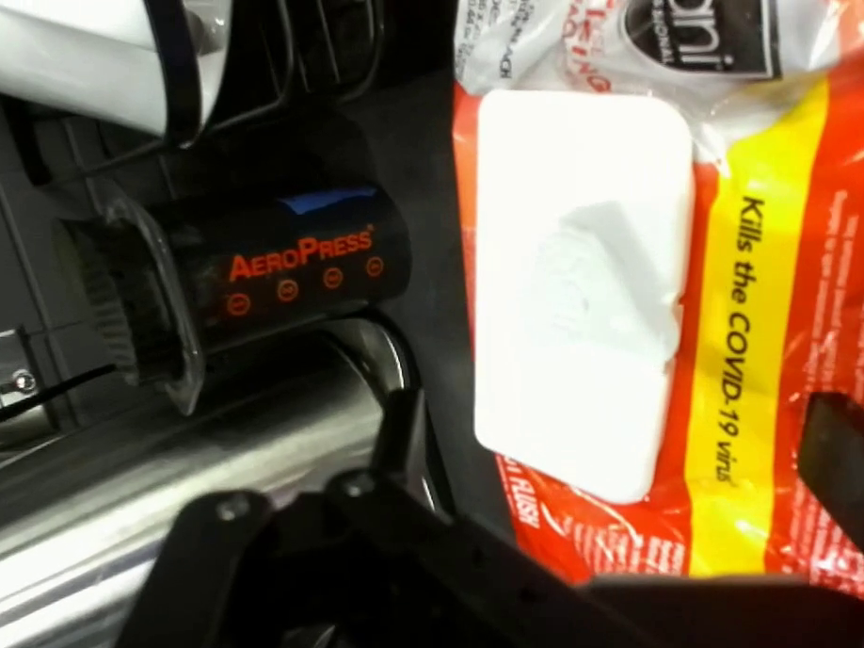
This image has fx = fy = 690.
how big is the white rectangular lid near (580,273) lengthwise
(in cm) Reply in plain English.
close to 11.0 cm
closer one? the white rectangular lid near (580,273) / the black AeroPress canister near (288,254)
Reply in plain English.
The white rectangular lid is closest.
